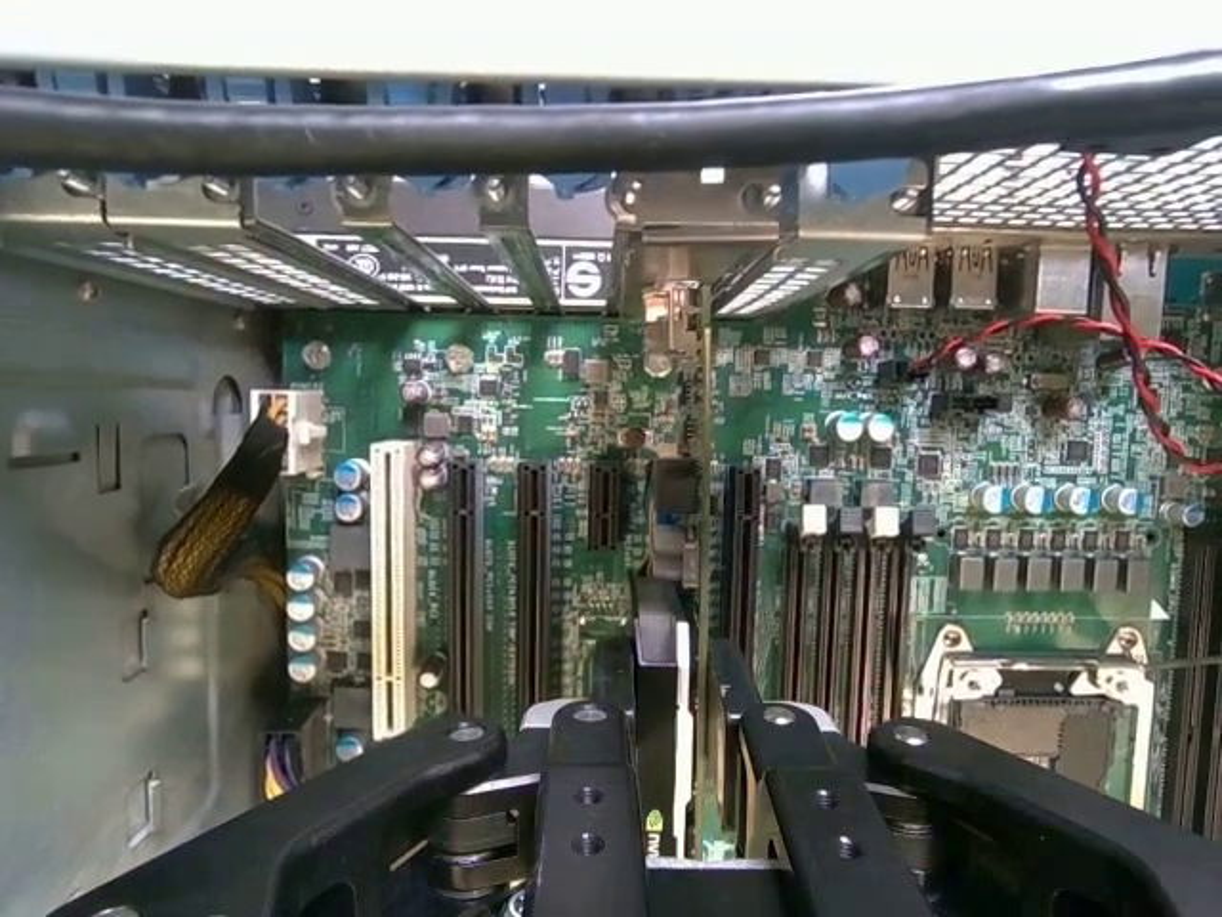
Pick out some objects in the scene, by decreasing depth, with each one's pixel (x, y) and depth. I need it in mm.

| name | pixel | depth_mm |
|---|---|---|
| black memory slot | [1192, 799] | 236 |
| green motherboard | [988, 543] | 228 |
| black memory slot | [802, 558] | 225 |
| black memory slot | [533, 570] | 224 |
| black memory slot | [606, 478] | 223 |
| black memory slot | [466, 570] | 222 |
| black memory slot | [743, 486] | 220 |
| white PCI slot | [392, 509] | 214 |

